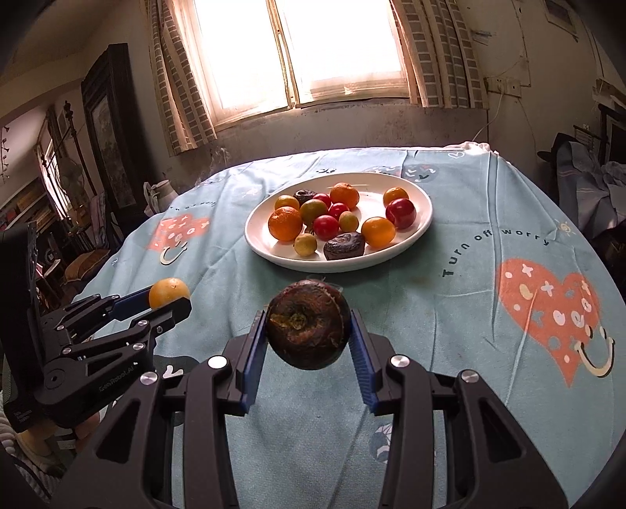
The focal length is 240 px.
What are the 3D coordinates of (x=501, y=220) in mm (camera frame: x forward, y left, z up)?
(241, -252, 47)

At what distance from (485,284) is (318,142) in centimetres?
107.3

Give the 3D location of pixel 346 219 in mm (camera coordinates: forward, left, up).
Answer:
(296, -46, 46)

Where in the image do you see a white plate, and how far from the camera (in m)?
[425, 219], 0.260 m

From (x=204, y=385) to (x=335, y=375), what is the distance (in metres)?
0.126

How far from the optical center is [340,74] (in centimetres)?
85.5

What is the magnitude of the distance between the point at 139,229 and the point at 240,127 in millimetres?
882

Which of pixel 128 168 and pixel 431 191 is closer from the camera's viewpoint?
pixel 431 191

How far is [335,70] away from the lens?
0.848m

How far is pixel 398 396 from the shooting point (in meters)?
0.063

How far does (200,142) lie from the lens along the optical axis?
108.9 centimetres

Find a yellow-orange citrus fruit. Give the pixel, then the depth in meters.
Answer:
(169,293), 0.170 meters

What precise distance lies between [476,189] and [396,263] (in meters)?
0.219

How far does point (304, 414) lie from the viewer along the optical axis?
5.71 inches

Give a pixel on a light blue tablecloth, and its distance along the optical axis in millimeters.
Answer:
(470, 313), 170 millimeters

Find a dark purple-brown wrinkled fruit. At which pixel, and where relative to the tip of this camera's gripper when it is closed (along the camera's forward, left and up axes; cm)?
(308,330), offset (-2.6, 0.2, 0.4)

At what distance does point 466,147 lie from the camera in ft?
1.718

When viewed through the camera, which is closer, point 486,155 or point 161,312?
point 161,312

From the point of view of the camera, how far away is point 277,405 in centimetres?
15.4

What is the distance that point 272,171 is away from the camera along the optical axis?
0.631m
